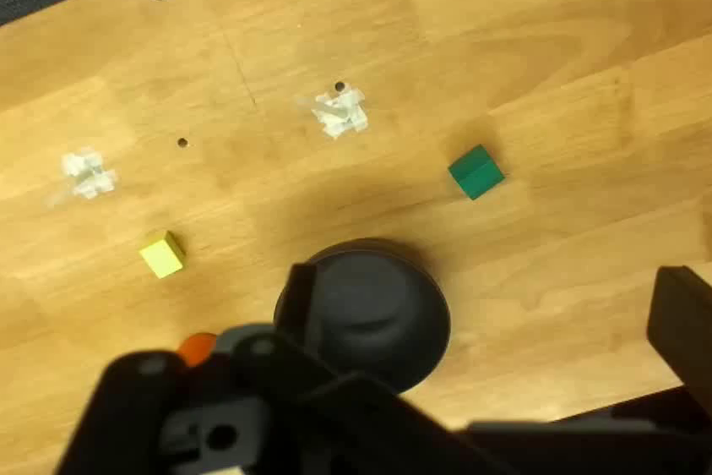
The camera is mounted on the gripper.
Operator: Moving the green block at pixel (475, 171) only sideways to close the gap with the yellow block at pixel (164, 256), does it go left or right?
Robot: Left
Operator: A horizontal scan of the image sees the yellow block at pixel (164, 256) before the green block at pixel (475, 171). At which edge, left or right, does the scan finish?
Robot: Right
